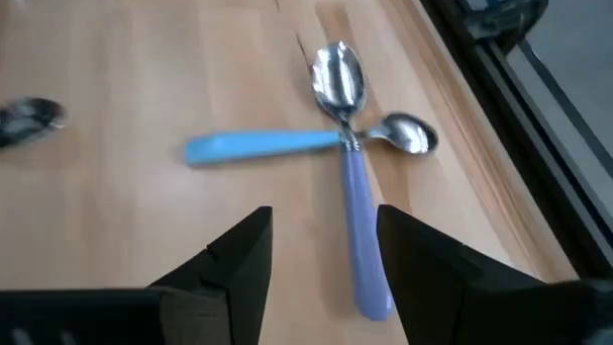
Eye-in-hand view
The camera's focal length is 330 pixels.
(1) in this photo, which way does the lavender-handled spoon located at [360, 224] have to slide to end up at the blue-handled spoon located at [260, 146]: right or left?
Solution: left
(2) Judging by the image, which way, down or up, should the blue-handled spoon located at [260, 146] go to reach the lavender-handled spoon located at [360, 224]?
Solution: down
